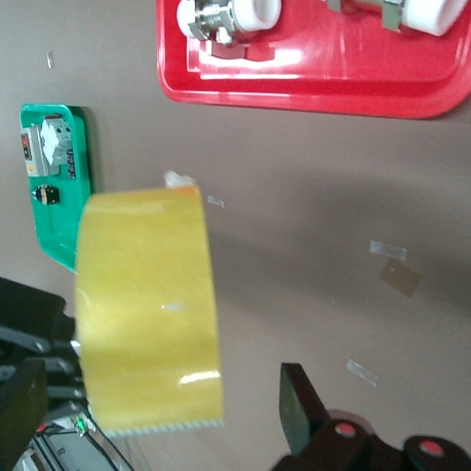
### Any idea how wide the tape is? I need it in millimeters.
55 millimeters

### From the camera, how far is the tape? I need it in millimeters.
155 millimeters

